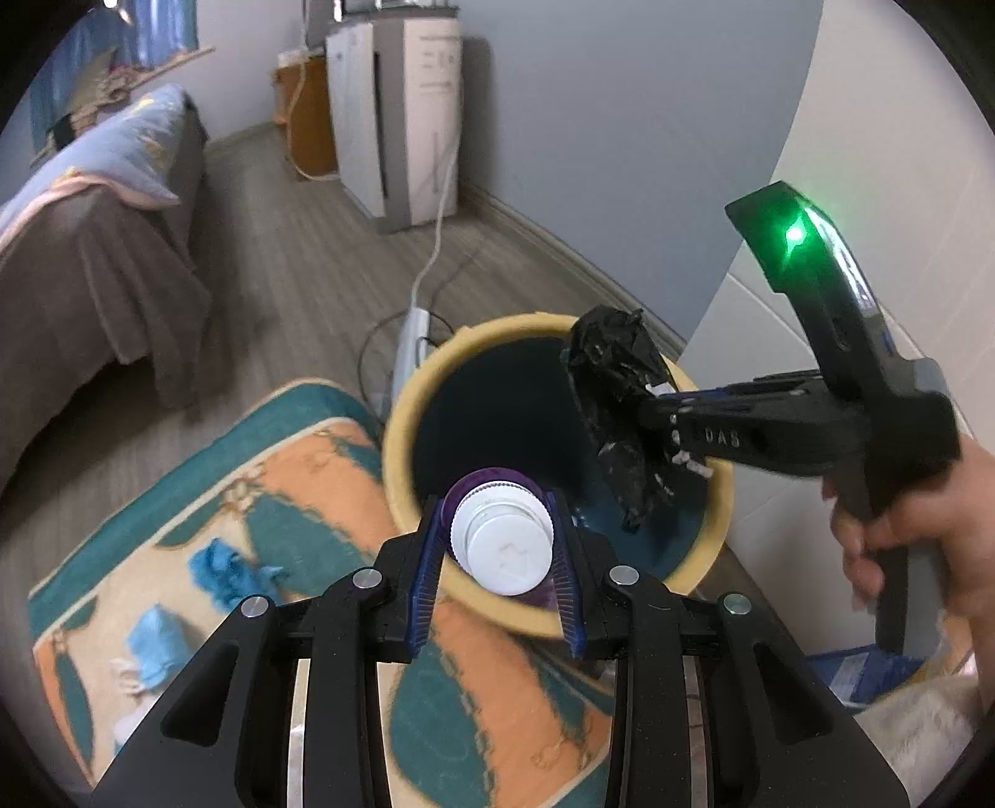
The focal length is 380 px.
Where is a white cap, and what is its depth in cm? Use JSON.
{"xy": [502, 528], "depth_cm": 9.0}
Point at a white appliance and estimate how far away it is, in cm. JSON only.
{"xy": [388, 146], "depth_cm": 69.7}
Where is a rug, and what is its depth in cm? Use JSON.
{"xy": [485, 722], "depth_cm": 17.5}
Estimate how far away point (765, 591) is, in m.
0.43
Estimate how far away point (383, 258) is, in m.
0.82
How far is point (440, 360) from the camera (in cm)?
29.3
